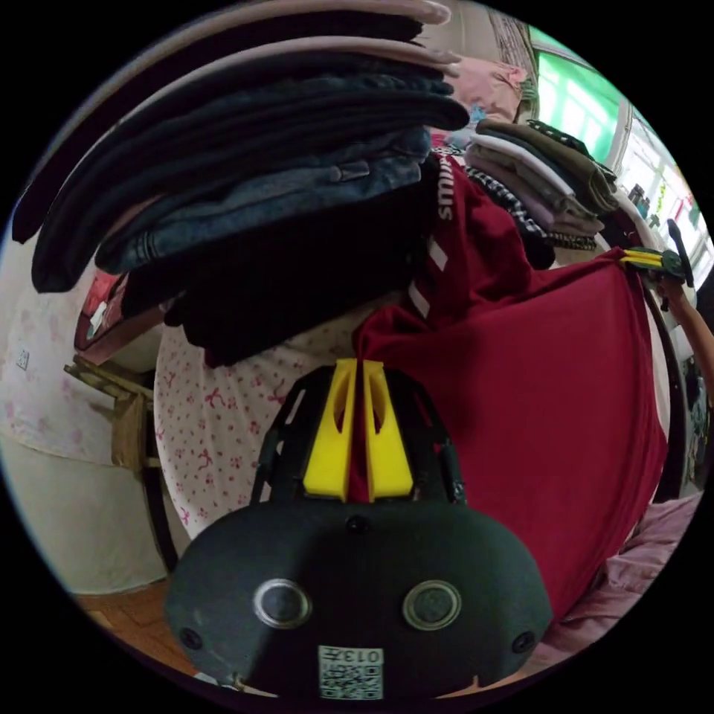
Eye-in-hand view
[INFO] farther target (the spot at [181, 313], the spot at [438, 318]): spot at [438, 318]
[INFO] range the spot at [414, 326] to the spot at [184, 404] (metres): 0.29
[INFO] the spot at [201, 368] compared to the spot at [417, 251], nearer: spot at [417, 251]
